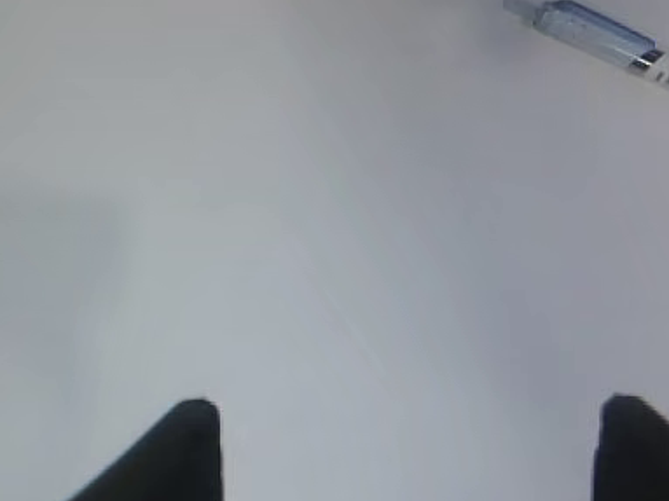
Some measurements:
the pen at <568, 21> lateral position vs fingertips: Right 67 mm
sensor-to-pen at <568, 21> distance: 347 mm
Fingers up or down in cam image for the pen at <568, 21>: Up
